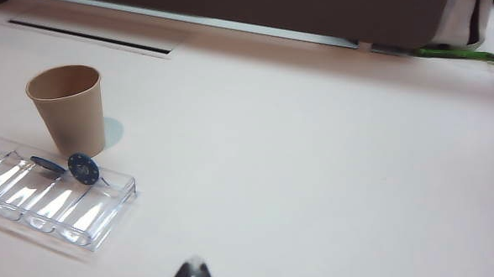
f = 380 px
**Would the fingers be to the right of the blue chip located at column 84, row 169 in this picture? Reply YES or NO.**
YES

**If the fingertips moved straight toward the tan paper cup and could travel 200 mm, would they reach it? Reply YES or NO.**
NO

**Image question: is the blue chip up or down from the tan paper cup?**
down

